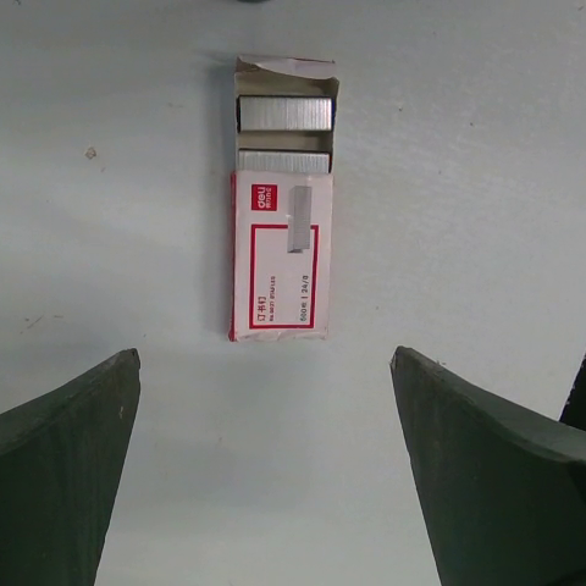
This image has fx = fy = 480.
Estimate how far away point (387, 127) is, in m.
0.200
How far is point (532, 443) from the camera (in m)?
0.078
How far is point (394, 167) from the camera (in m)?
0.204
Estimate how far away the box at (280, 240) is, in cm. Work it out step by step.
Actual size ≈ 11.0 cm
Endpoints: (277, 340), (287, 59)
Size in the image = √((287 - 277)² + (340 - 59)²) = 281 px
Distance = focal length · actual size / size in the image = 480 · 11.0 / 281 = 18.8 cm
